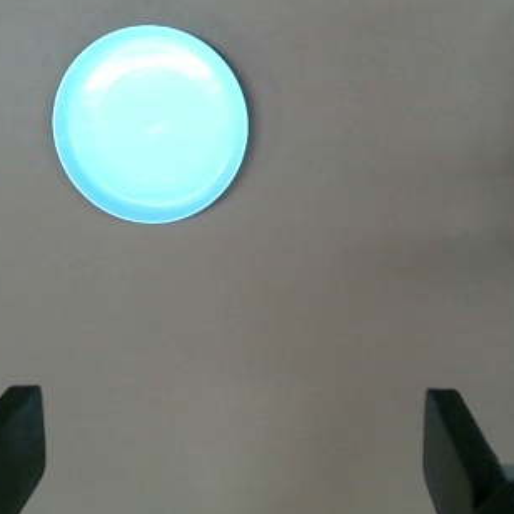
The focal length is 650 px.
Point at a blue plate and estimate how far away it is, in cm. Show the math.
Pixel: (152, 124)
Endpoints: (151, 25), (151, 222)
Apparent size = 222 − 25 = 197 px
True size ≈ 18.6 cm
Depth = focal length × true size ÷ apparent size = 650 × 18.6 ÷ 197 = 61.4 cm
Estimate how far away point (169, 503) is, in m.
0.677
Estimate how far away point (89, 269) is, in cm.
64.7
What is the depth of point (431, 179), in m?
0.620
